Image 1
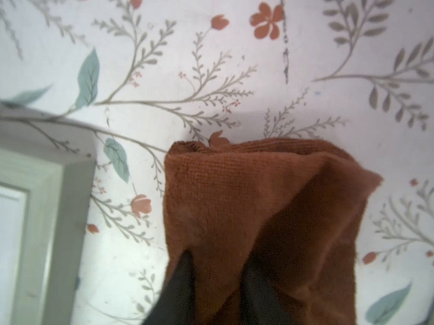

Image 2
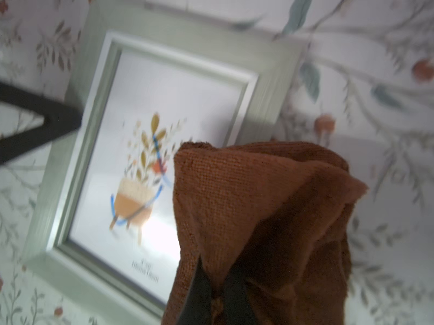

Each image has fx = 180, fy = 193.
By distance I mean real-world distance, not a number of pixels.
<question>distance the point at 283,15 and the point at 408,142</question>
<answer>About 9.9 centimeters</answer>
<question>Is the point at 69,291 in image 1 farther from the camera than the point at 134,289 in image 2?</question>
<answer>No</answer>
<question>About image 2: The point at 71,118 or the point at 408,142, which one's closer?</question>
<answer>The point at 408,142</answer>
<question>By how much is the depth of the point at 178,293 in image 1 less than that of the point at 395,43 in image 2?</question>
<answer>3.2 centimeters</answer>
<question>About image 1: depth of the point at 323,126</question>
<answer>About 9.5 centimeters</answer>
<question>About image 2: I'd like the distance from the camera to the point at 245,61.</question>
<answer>About 11.9 centimeters</answer>
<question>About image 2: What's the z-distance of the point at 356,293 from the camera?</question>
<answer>About 10.6 centimeters</answer>
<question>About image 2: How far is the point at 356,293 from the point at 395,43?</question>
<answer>About 13.3 centimeters</answer>
